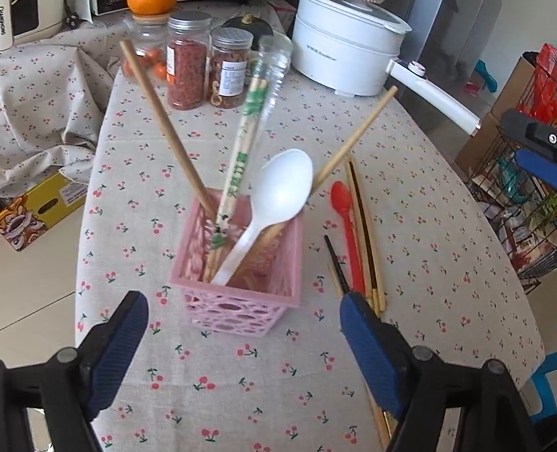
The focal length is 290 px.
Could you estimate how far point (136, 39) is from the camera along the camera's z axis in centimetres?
36.4

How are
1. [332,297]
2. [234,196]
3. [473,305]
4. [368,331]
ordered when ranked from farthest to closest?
1. [473,305]
2. [332,297]
3. [234,196]
4. [368,331]

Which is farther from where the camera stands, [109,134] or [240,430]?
[109,134]

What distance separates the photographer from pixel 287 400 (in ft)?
0.702

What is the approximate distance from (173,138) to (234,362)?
0.183 metres

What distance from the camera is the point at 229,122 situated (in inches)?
15.85

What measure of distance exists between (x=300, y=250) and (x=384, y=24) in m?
0.441

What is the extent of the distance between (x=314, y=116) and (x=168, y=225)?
30.8 centimetres

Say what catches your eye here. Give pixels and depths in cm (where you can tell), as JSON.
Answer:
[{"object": "red spoon", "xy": [345, 216], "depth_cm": 34.1}, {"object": "cherry-print tablecloth", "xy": [237, 418], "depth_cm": 19.6}, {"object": "pink perforated holder", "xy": [239, 279]}, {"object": "white plastic spoon", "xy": [279, 194], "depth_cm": 18.8}]

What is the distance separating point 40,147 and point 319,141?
0.550m

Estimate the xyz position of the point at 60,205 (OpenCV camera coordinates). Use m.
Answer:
(-0.506, -0.046, 0.538)

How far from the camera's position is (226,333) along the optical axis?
0.781 ft

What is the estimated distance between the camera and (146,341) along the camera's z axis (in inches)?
8.46

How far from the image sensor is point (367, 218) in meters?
0.351

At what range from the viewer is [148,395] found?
0.188 meters

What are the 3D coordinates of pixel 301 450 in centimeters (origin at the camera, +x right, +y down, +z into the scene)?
(2.6, 18.7, 18.8)

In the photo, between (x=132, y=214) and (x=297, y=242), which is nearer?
(x=297, y=242)

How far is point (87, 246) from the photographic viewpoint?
24.8 centimetres
